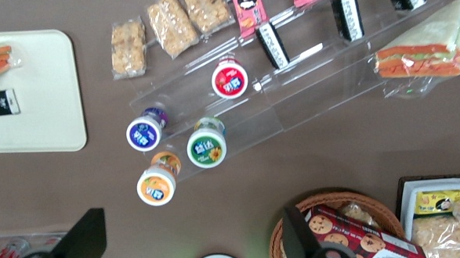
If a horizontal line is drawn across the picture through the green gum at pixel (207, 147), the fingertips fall below it.
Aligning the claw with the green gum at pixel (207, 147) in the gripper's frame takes 0.4 cm left and 3.8 cm down.
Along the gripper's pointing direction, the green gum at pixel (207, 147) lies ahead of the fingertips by 26.6 cm.
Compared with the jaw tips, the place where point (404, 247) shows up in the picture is lower.
